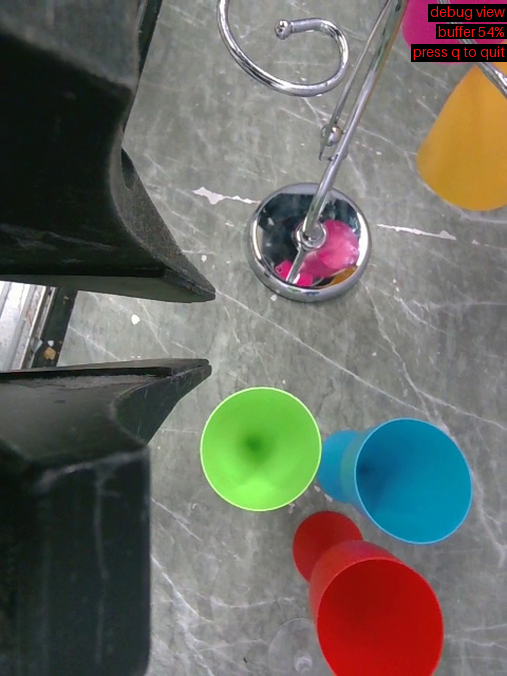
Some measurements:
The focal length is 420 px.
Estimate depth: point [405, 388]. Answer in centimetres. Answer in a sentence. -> That's 46.4 centimetres.
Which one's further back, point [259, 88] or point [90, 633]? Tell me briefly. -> Point [259, 88], I'd say.
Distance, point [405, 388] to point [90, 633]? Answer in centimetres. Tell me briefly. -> Looks like 46.9 centimetres.
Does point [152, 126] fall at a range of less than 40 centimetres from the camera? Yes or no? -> no
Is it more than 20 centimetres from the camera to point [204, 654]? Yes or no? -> yes
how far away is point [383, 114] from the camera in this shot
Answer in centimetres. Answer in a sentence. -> I'd say 53.8 centimetres.
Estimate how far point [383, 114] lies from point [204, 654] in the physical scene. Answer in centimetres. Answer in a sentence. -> My estimate is 65.7 centimetres.
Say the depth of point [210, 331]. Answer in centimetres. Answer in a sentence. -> The camera is 46.9 centimetres from point [210, 331].
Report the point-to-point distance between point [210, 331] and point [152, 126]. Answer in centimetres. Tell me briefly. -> Around 27.9 centimetres.
